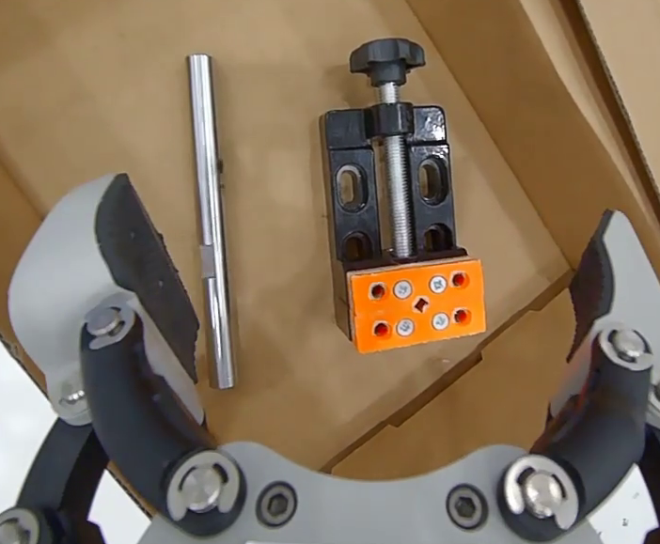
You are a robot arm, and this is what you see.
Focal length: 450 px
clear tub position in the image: no clear tub in this image
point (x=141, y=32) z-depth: 20 cm
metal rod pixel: (x=212, y=222)
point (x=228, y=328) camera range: 23 cm
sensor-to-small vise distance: 20 cm
